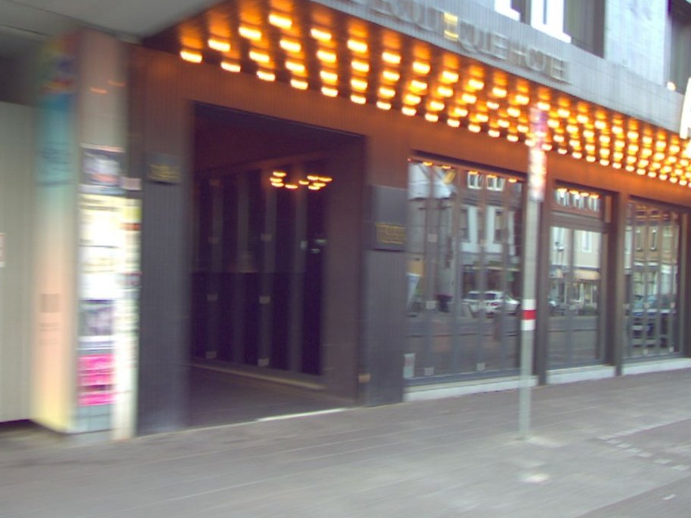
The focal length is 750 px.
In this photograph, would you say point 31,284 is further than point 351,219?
No

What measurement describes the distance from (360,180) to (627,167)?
624cm

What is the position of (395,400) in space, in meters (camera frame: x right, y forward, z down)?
(0.59, 9.02, 1.64)

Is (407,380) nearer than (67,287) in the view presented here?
No

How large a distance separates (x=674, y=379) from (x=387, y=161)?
6.79m

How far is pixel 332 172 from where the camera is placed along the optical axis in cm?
915

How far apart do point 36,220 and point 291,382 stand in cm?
404

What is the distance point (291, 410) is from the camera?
26.0 ft

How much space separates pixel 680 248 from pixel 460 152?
7375 millimetres

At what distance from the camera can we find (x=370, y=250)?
869 centimetres

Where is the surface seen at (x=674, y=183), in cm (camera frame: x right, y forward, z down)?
(596, 1433, -130)

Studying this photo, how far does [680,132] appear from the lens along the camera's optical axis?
1057 centimetres

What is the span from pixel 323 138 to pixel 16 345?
4398mm

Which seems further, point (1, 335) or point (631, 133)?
point (631, 133)

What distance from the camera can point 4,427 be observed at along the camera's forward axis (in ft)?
22.3

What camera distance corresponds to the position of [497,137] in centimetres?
1044

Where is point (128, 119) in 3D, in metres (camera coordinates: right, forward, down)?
(-1.91, 6.49, -1.17)

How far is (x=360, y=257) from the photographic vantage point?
28.9ft

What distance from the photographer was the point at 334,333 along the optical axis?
9.05m

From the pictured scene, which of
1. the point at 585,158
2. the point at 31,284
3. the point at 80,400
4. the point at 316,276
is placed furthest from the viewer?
the point at 585,158

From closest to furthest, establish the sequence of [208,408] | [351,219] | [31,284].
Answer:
[31,284] < [208,408] < [351,219]

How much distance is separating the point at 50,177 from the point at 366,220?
11.7 ft

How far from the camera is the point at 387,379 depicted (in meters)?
8.88
